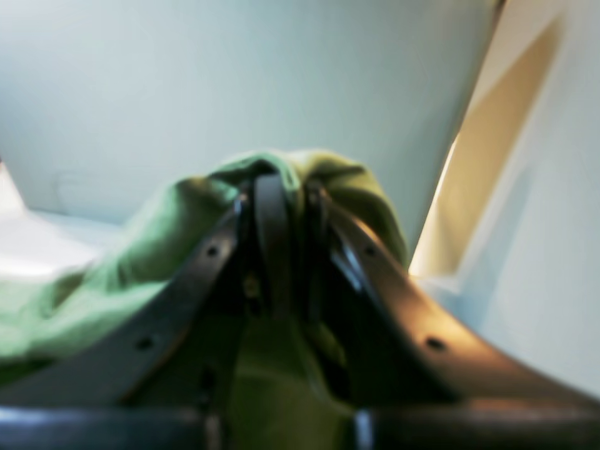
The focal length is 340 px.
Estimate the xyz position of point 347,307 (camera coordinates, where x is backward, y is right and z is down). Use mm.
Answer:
(-80, 11, 19)

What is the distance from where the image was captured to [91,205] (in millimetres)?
626

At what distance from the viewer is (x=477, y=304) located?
53.8cm

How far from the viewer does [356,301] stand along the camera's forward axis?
0.074 meters

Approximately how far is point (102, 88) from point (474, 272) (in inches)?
25.26

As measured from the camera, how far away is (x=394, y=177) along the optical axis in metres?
0.460

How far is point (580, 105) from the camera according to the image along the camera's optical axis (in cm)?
38.4

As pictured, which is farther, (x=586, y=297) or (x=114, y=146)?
(x=114, y=146)

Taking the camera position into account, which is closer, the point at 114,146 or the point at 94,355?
the point at 94,355

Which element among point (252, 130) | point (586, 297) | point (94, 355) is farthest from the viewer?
point (252, 130)

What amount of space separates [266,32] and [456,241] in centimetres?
46.9

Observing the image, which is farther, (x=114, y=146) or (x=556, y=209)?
(x=114, y=146)

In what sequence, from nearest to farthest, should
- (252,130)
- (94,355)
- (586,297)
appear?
1. (94,355)
2. (586,297)
3. (252,130)

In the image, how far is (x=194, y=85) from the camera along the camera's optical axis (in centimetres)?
46.6

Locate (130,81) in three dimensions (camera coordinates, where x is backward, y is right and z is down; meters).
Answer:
(-0.484, -0.243, -0.206)

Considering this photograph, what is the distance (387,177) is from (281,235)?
39.4 cm

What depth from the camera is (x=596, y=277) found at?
34.6 cm

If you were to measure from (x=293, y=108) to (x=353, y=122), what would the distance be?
80 millimetres

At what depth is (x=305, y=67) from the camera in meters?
0.422

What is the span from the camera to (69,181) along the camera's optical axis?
60.9cm

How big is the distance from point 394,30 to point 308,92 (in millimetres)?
119

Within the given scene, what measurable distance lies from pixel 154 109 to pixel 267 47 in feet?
0.643

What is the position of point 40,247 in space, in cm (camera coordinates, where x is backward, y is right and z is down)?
(-58.4, -45.3, 4.0)
